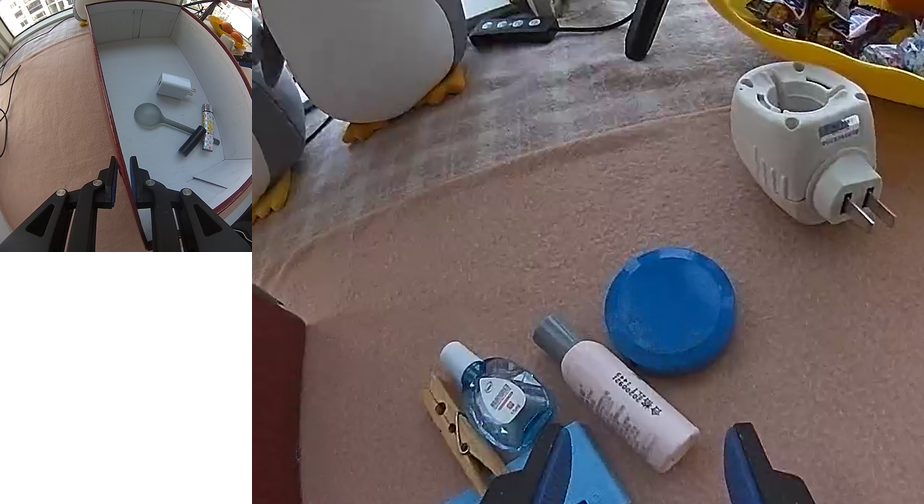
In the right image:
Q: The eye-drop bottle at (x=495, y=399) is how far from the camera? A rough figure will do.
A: around 16 cm
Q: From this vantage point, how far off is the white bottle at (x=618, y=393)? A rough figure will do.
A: around 16 cm
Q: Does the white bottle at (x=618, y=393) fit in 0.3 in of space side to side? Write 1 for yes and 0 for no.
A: 0
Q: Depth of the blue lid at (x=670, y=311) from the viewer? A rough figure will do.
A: around 17 cm
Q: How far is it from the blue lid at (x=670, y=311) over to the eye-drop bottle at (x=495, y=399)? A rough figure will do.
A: around 7 cm
